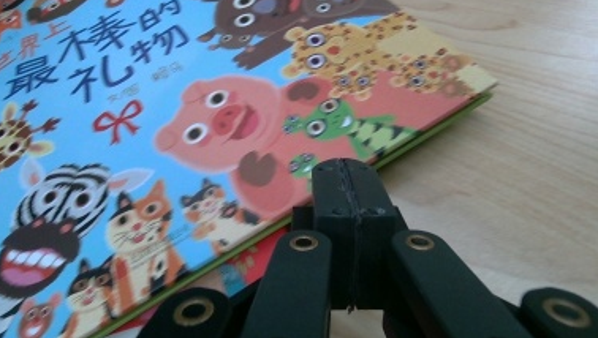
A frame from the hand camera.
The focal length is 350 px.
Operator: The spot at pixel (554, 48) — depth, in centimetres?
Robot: 14.8
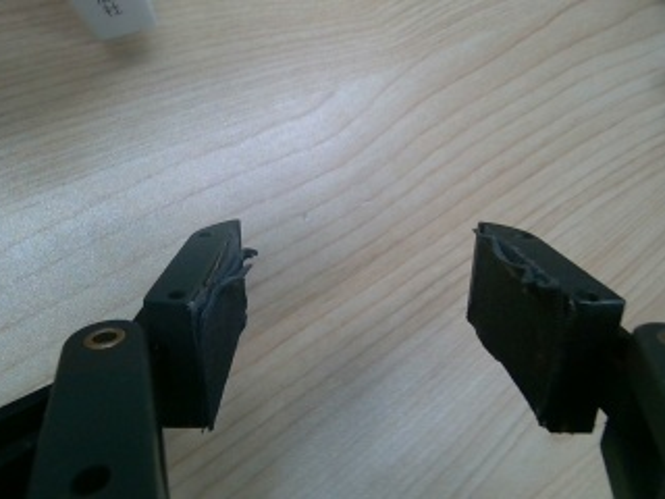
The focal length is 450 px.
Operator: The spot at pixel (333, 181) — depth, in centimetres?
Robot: 13.5
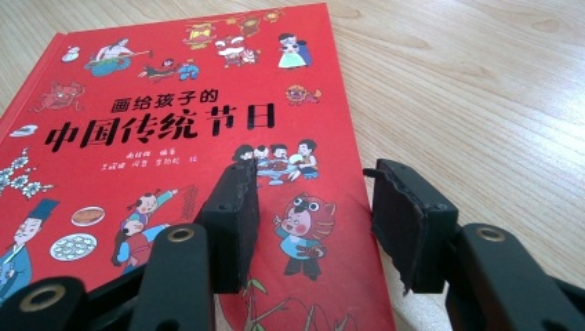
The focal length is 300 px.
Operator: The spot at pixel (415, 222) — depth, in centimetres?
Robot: 6.9
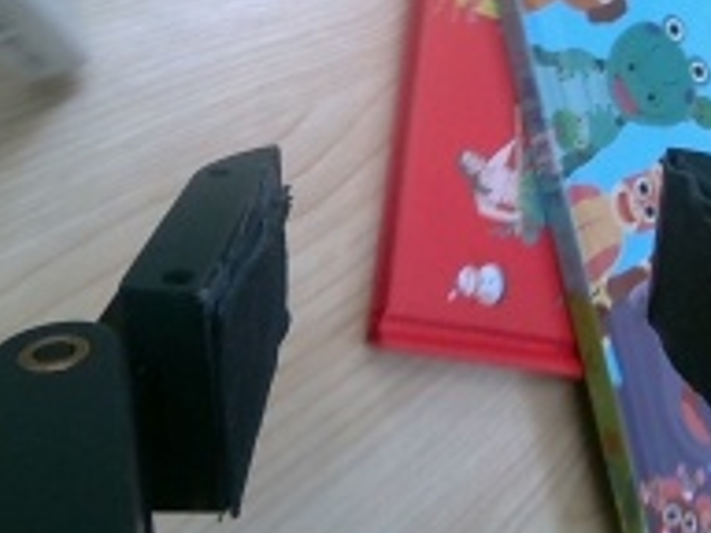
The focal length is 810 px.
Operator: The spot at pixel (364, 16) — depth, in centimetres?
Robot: 21.1
